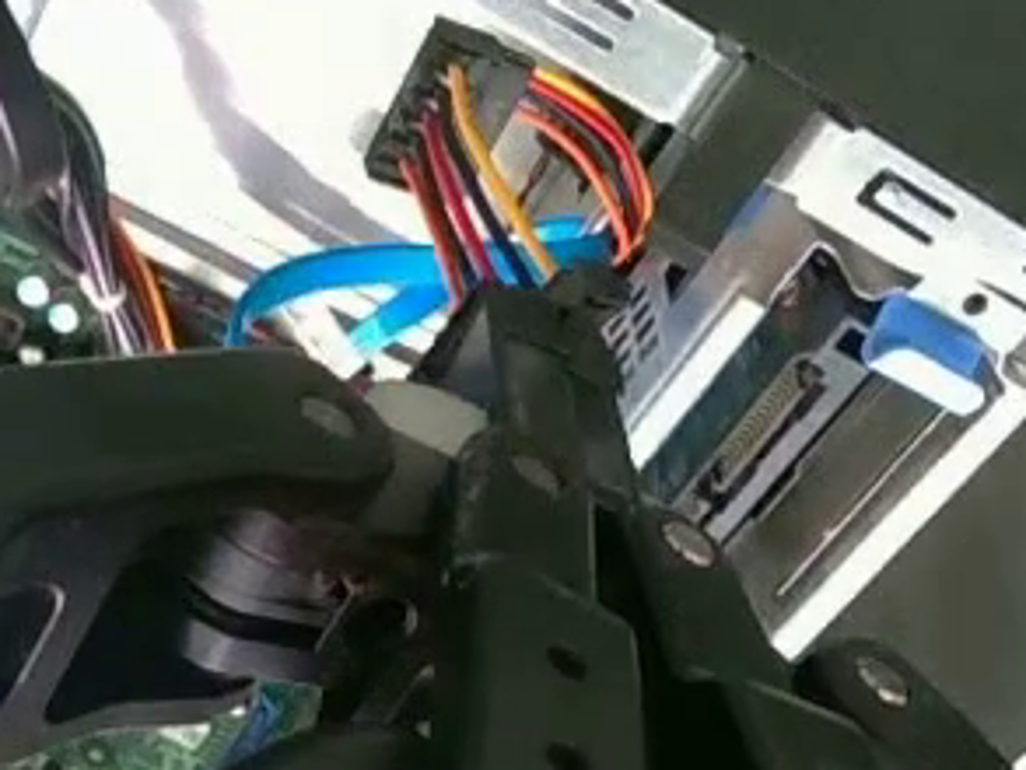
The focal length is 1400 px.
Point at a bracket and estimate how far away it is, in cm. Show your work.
Pixel: (908, 351)
Opposite edges: (874, 320), (999, 391)
Size in the image = sqrt((999 - 874)^2 + (391 - 320)^2) = 144 px
True size ≈ 2.0 cm
Depth = focal length * true size / size in the image = 1400 * 2.0 / 144 = 19.4 cm
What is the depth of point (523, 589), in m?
0.097
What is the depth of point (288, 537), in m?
0.108
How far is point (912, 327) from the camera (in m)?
0.185
